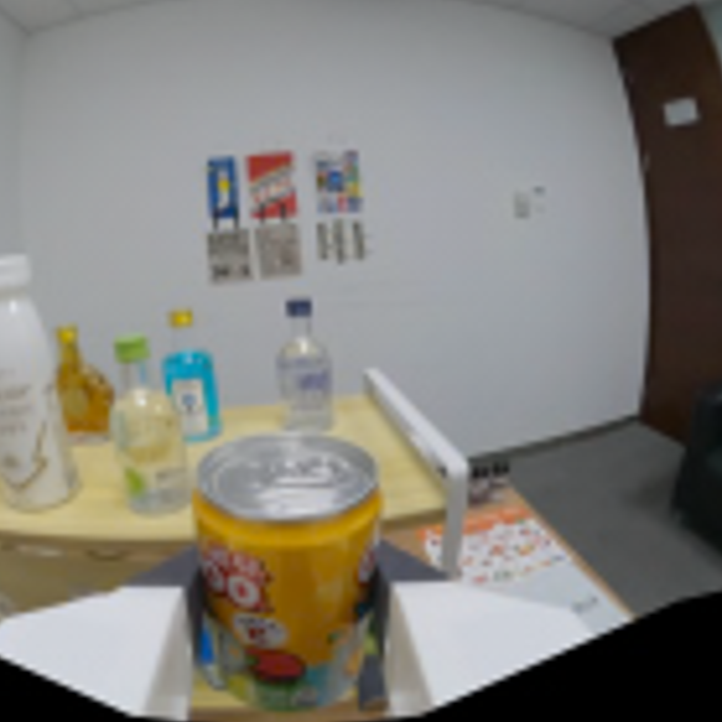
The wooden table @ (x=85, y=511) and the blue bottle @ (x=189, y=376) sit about 0.12 meters from each other.
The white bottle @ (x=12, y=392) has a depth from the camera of 0.19 meters.
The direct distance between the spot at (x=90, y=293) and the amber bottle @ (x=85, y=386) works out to 1.83 meters.
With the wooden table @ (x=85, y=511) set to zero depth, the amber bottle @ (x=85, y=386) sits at 0.08 meters.
